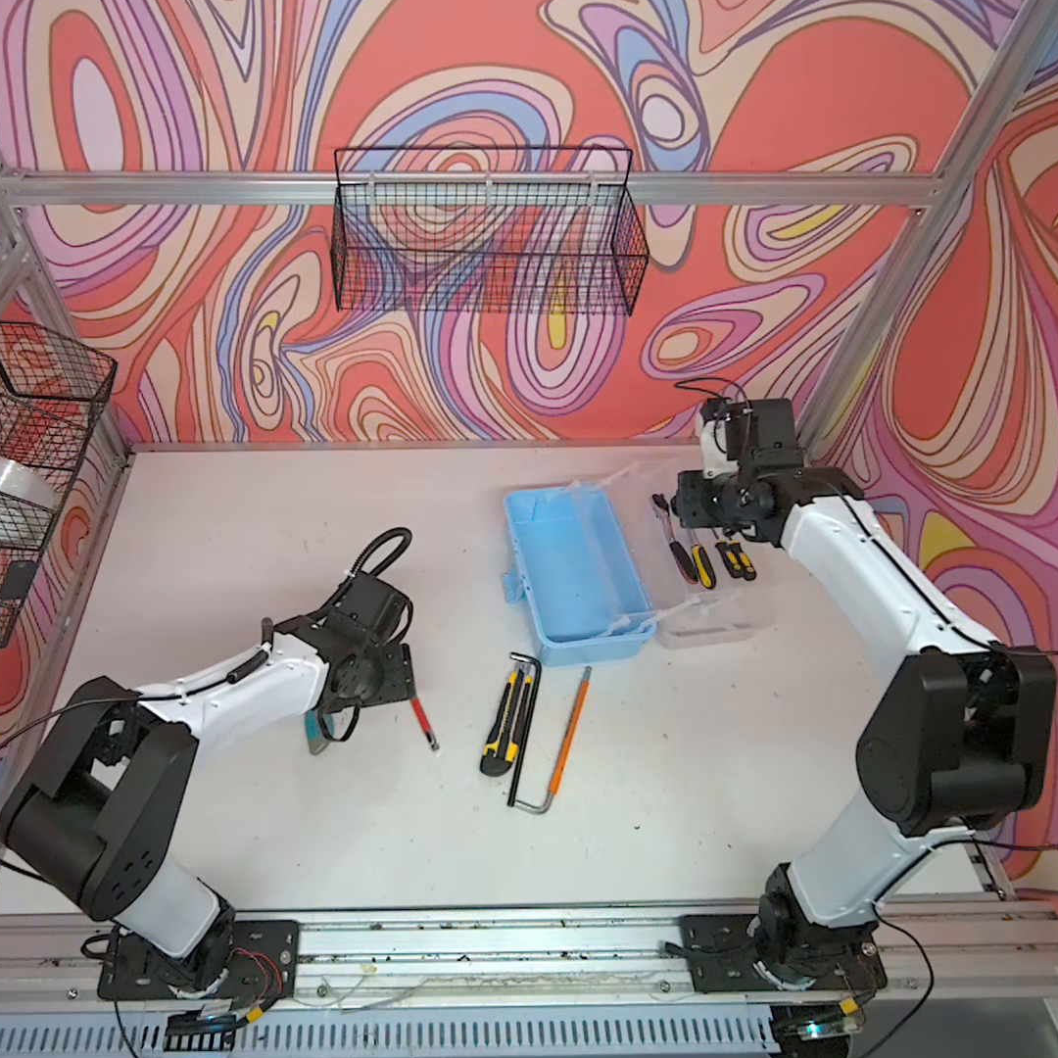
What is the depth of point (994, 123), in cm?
85.2
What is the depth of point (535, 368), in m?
1.18
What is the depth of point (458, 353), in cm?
114.8
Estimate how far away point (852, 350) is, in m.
1.12
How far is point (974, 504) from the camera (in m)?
0.89
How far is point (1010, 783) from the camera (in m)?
0.48
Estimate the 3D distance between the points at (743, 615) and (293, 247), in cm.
82.2
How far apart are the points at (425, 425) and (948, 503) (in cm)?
77.0
